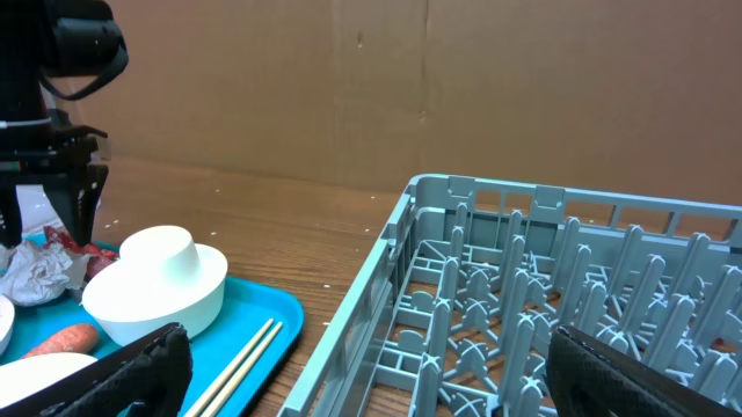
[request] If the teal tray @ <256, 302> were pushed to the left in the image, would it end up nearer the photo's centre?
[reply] No.
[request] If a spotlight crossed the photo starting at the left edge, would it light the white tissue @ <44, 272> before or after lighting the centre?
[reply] Before.
